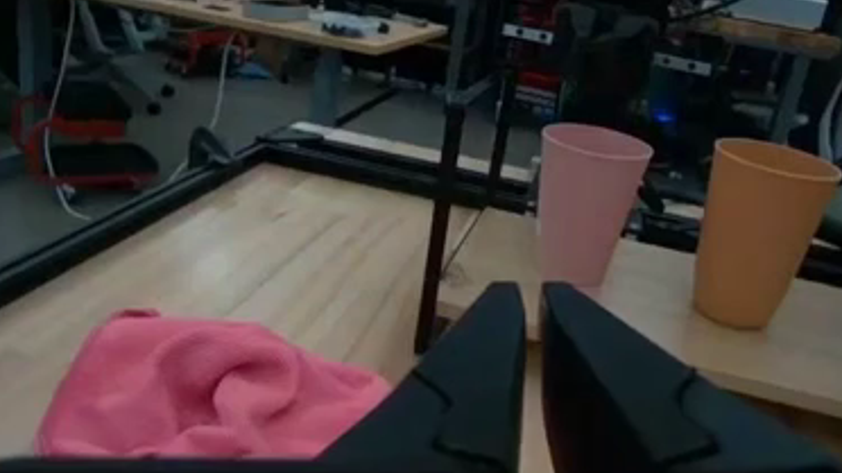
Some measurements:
Would a 20cm advance of the TCP along its approach vector fall short of the pink cup at (596, 159)? yep
Measure how far the pink cloth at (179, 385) is from the gripper's fingertips. (Unit: centimeters) 34.7cm
What is the depth value of the orange-brown cup at (772, 186) (centimeters)? 47.9cm
Tell me the sideways distance I'd have to cover to line up with the orange-brown cup at (772, 186). (Unit: centimeters) 18.4cm right
